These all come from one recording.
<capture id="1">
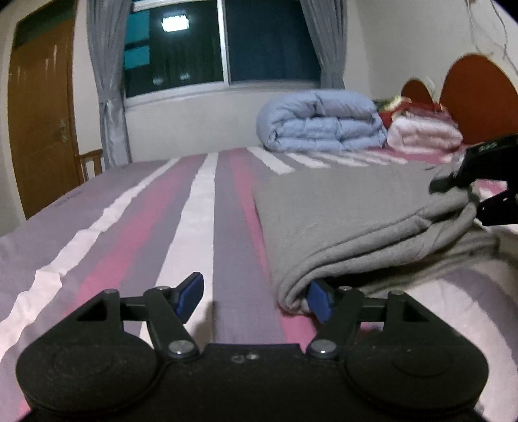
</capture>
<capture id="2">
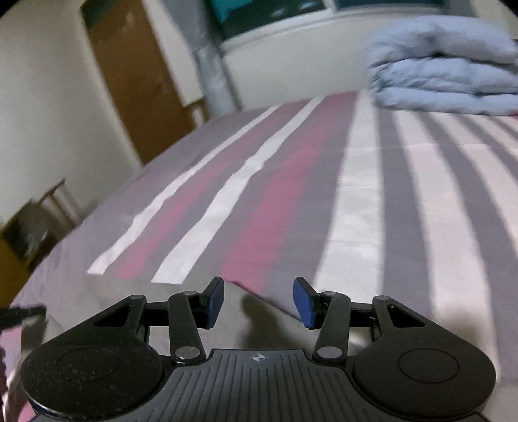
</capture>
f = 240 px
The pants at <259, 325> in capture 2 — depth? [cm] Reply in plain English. Along the camera's viewing axis, the pants at <259, 325> in capture 2 is 16 centimetres out.
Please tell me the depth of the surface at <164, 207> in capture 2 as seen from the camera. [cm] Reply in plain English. Measured from the camera, the surface at <164, 207> in capture 2 is 44 centimetres away.
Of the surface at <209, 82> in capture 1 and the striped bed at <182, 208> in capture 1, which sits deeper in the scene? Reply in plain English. Between the striped bed at <182, 208> in capture 1 and the surface at <209, 82> in capture 1, the one that lies farther from the camera is the surface at <209, 82> in capture 1.
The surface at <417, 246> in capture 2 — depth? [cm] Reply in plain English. The depth of the surface at <417, 246> in capture 2 is 18 centimetres.
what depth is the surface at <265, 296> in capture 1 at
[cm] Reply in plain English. The range from the camera to the surface at <265, 296> in capture 1 is 18 centimetres.
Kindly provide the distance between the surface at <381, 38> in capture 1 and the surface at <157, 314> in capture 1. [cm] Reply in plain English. The estimated distance from the surface at <157, 314> in capture 1 to the surface at <381, 38> in capture 1 is 217 centimetres.
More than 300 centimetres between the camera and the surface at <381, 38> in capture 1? No
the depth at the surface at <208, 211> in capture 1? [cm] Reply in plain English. The camera sees the surface at <208, 211> in capture 1 at a depth of 38 centimetres.
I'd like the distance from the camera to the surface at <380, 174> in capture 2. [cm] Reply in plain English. By my estimate, the surface at <380, 174> in capture 2 is 28 centimetres from the camera.
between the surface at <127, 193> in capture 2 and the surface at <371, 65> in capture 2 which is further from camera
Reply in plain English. Of the surface at <127, 193> in capture 2 and the surface at <371, 65> in capture 2, the camera is farther from the surface at <127, 193> in capture 2.
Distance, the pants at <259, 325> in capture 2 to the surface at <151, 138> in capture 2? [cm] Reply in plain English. Straight-line distance, the pants at <259, 325> in capture 2 to the surface at <151, 138> in capture 2: 211 centimetres.
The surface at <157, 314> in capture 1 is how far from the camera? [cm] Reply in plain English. From the lens, the surface at <157, 314> in capture 1 is about 8 centimetres away.
